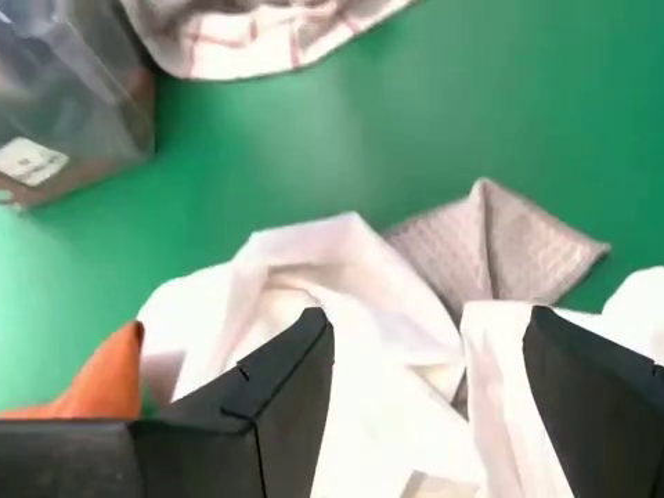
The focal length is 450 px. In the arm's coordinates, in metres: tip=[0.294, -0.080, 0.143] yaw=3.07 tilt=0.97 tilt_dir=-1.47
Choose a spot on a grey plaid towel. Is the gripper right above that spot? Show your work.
Grey plaid towel: pixel (494, 249)
Where the gripper would land: (461, 411)
Gap right in the image ≈ 0.022 m
Gap up in the image ≈ 0.092 m
Image right, in the arm's axes = (cos(yaw), sin(yaw)) = (cos(3.07), sin(3.07)) = (-0.997, 0.072)
Image up, in the arm's axes = (-sin(yaw), cos(yaw)) = (-0.072, -0.997)
Move = gap right · image right + gap up · image up = 0.022 · (-0.997, 0.072) + 0.092 · (-0.072, -0.997) = (-0.029, -0.090) m
Target = tip + move = (0.294, -0.080) + (-0.029, -0.090) = (0.265, -0.170) m
Length of the move = √((-0.029)² + (-0.090)²) = 0.095 m
Lined up (within 0.02 m)? 0.095 ≥ 0.02, so no
